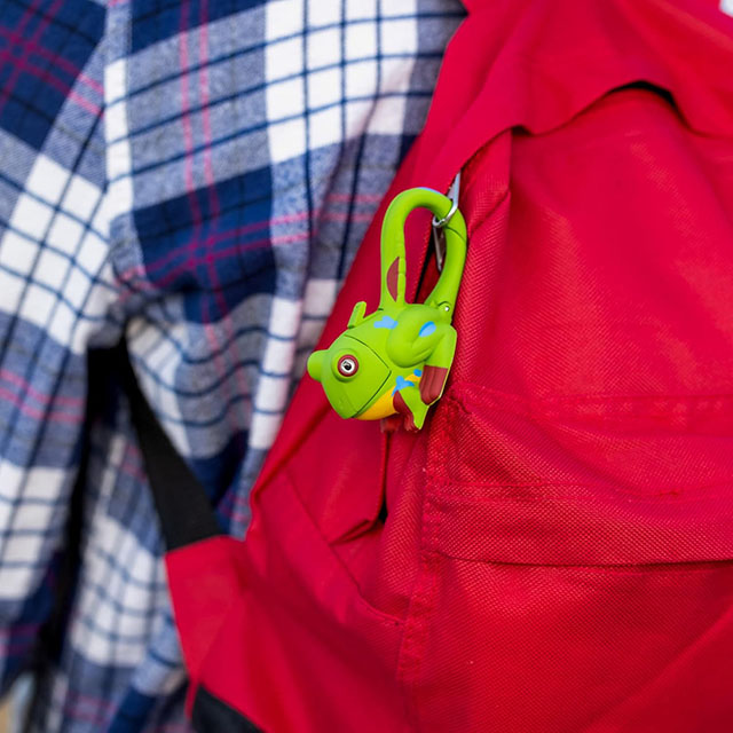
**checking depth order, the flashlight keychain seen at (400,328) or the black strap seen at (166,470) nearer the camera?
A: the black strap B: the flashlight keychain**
B

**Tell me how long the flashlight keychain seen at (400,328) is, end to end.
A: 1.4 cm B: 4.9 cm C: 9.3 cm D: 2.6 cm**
C

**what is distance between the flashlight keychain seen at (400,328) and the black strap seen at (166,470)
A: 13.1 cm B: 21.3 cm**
B

